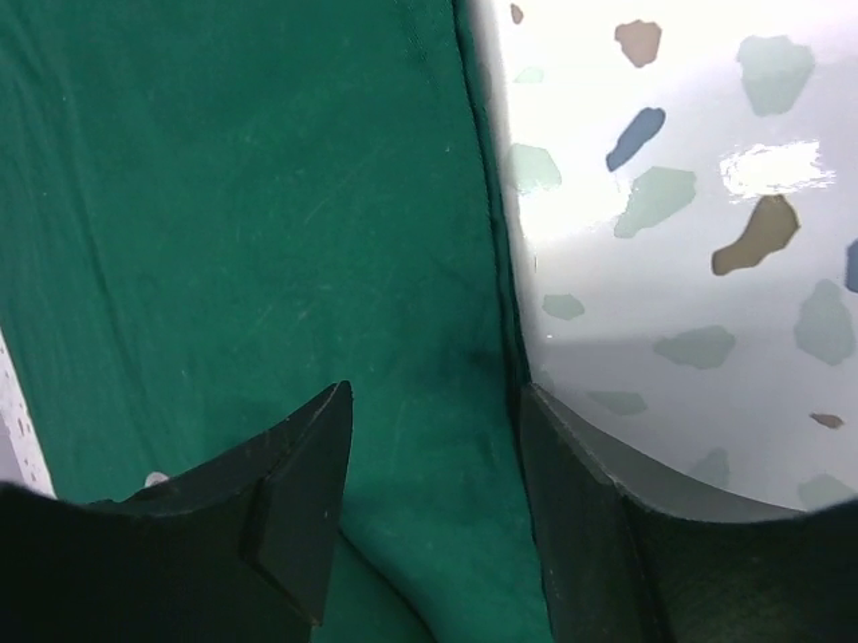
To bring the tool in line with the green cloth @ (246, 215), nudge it left.
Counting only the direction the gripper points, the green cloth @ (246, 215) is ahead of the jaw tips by 0.090 m.
